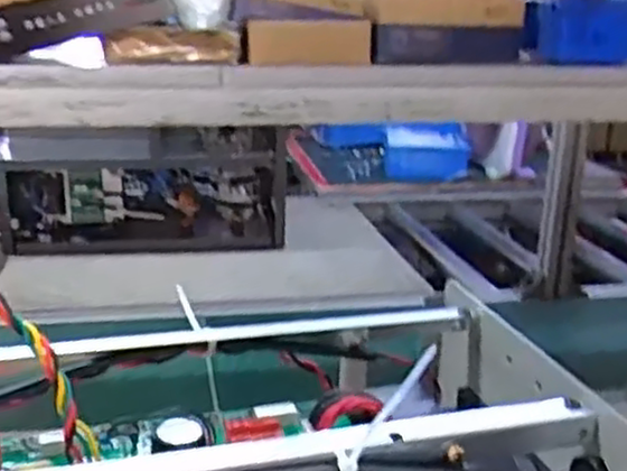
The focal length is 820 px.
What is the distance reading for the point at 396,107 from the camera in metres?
0.88

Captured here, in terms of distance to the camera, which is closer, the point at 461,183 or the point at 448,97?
the point at 448,97

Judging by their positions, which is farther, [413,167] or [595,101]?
[413,167]

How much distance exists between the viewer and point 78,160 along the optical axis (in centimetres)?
155.0

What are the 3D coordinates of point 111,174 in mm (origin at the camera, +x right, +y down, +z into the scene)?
(-391, -118, 1580)

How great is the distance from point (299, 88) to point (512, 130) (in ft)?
4.51

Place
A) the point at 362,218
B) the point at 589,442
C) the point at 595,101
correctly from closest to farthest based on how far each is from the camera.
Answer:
the point at 589,442 < the point at 595,101 < the point at 362,218

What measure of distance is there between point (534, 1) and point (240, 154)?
74.9 centimetres

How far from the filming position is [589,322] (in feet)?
4.20

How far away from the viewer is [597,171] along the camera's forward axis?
7.472ft

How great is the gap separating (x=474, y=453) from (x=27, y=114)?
59.2 cm

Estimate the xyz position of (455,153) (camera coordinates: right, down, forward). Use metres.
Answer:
(0.361, -0.210, 2.095)

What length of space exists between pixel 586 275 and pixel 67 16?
127.3 cm

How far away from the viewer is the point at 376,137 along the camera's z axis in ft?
7.41

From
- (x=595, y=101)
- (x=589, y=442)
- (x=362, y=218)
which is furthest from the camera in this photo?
(x=362, y=218)

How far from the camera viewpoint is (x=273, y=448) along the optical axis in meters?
0.34

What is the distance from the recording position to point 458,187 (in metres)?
2.08

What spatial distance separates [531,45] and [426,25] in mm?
150

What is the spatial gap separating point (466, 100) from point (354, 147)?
1.42m

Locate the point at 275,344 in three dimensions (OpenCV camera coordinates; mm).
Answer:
(-20, 58, 439)

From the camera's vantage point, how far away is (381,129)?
7.320 feet

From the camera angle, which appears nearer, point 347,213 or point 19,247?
point 19,247

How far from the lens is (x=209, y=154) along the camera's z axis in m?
1.59
